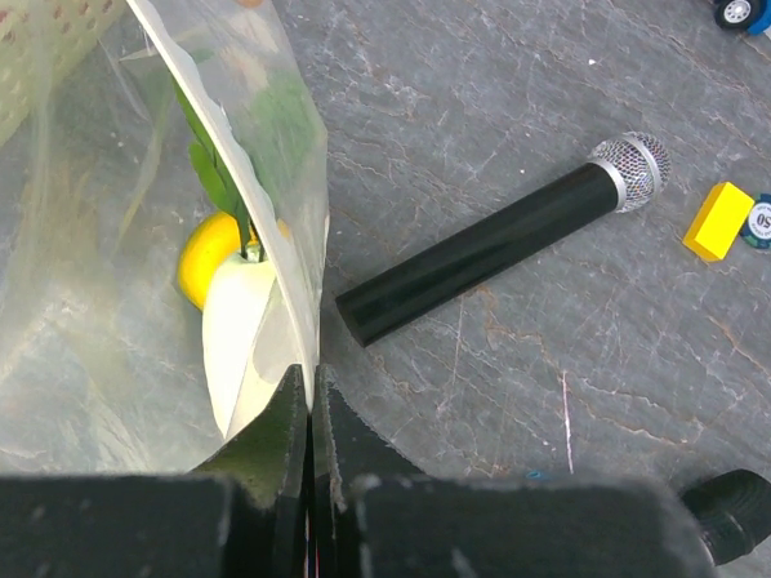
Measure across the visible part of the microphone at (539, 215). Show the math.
Real size ≈ 22.2 cm
Opposite edges: (342, 316), (666, 151)
Apparent size = √((666 − 342)² + (316 − 151)²) = 364 px
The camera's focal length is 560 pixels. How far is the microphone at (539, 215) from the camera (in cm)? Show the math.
Depth = focal length × real size ÷ apparent size = 560 × 22.2 ÷ 364 = 34.2 cm
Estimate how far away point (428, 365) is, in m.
0.365
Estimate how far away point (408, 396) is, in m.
0.362
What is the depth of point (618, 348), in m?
0.381
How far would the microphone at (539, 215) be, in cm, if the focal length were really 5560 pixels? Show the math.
Depth = focal length × real size ÷ apparent size = 5560 × 22.2 ÷ 364 = 339.1 cm
